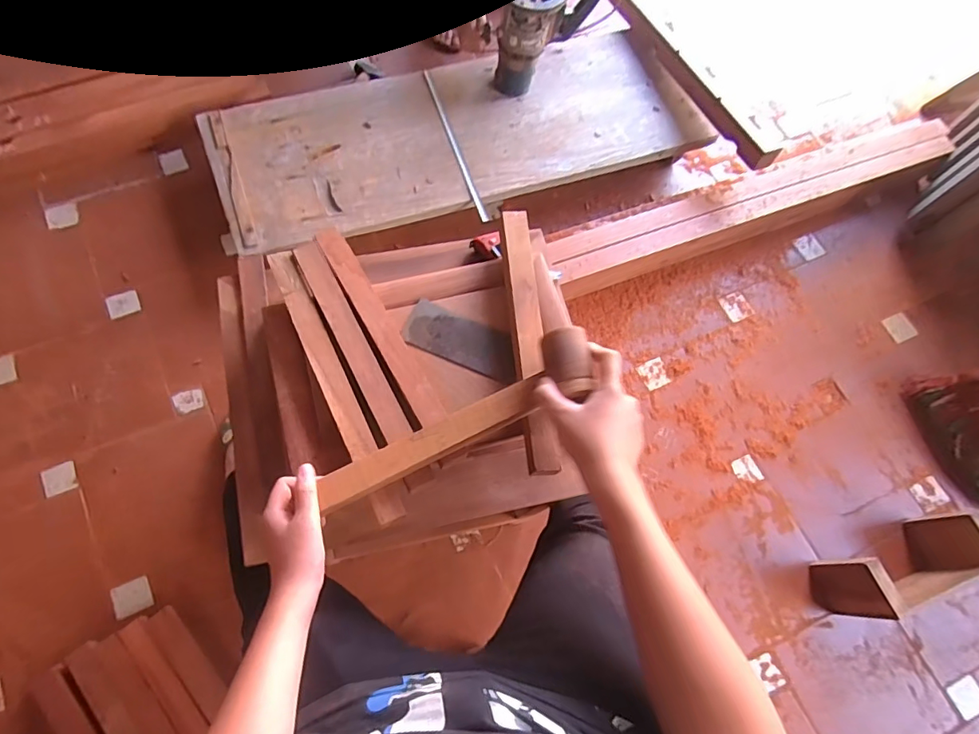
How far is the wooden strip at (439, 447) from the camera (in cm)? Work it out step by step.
Edges: (320, 498), (531, 396)
True size ≈ 24.5 cm
Size in the image = sqrt((531 - 320)^2 + (498 - 396)^2) = 234 px
Focal length ≈ 500 px
Depth = focal length * true size / size in the image = 500 * 24.5 / 234 = 52.4 cm
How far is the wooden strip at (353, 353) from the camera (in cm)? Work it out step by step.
Edges: (304, 246), (402, 438)
True size ≈ 25.1 cm
Size in the image = sqrt((402 - 304)^2 + (438 - 246)^2) = 216 px
Depth = focal length * true size / size in the image = 500 * 25.1 / 216 = 58.1 cm
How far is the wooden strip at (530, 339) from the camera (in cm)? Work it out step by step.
Edges: (515, 210), (546, 474)
True size ≈ 32.0 cm
Size in the image = sqrt((546 - 515)^2 + (474 - 210)^2) = 266 px
Depth = focal length * true size / size in the image = 500 * 32.0 / 266 = 60.2 cm
